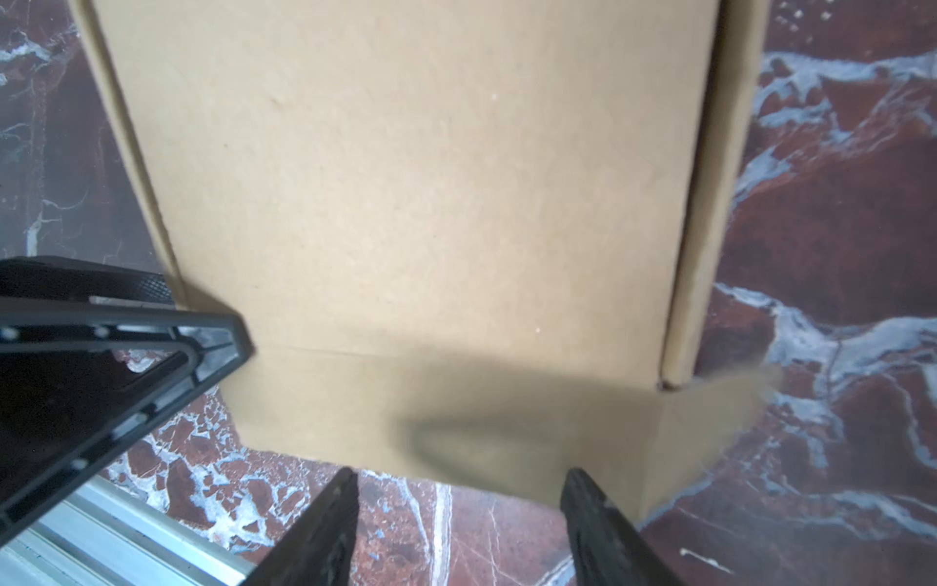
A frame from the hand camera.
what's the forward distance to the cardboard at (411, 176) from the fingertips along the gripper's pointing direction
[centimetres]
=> Something like 2.9 cm.
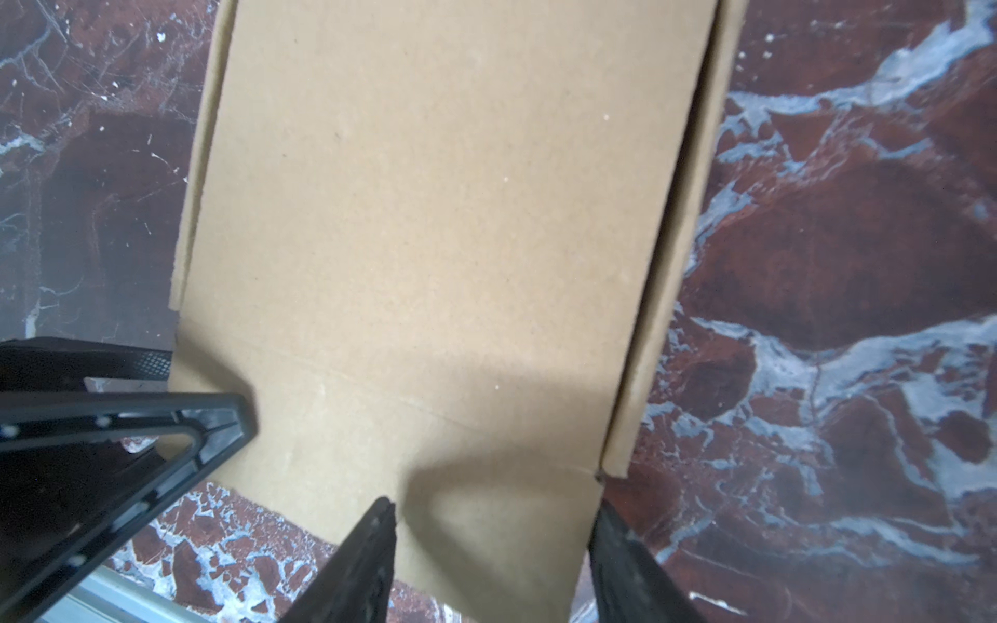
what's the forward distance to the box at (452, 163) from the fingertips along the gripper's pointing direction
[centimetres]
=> Something like 4.4 cm.
